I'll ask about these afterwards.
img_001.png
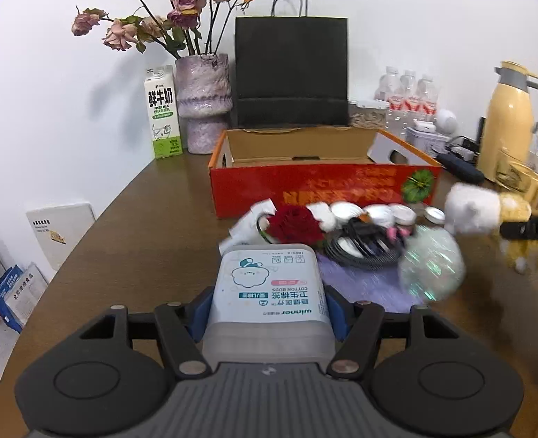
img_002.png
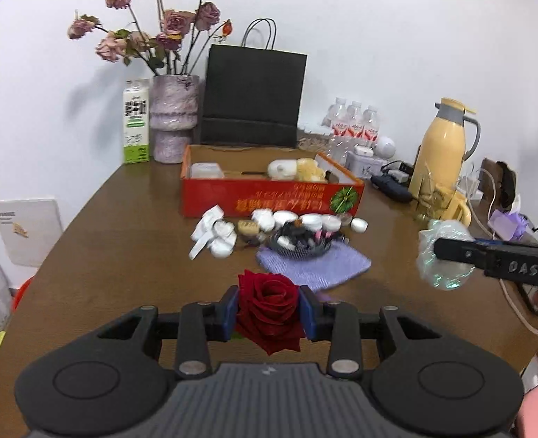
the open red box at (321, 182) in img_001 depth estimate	32.3 cm.
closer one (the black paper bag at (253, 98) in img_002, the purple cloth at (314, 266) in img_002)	The purple cloth.
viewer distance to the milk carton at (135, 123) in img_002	59.9 cm.
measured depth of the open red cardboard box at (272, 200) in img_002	43.6 cm.
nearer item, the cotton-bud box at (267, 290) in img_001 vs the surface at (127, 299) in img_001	The cotton-bud box at (267, 290) in img_001.
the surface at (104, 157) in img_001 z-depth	69.8 cm.
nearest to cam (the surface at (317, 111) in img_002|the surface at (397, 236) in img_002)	The surface at (397, 236) in img_002.
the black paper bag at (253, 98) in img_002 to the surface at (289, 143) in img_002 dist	15.9 cm.
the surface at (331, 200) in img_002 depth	46.5 cm.
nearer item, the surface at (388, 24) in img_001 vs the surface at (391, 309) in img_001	The surface at (391, 309) in img_001.
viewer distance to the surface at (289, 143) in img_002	69.3 cm.
